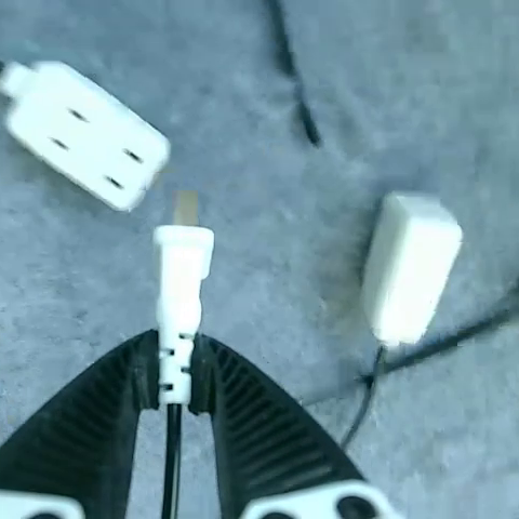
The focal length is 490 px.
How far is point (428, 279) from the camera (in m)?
0.17
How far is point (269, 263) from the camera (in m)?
0.20
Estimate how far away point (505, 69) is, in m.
0.17
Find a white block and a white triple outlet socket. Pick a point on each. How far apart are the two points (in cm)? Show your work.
White block: at (408, 268), depth ~ 17.0 cm
White triple outlet socket: at (84, 148), depth ~ 16.6 cm
Gap across the image ~ 11.9 cm
Depth gap = 17.0 - 16.6 = 0.4 cm
Distance = sqrt(gap across the image**2 + depth gap**2) = sqrt(11.9**2 + 0.4**2) = 11.9 cm
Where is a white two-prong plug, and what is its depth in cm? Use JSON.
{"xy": [180, 277], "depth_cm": 13.0}
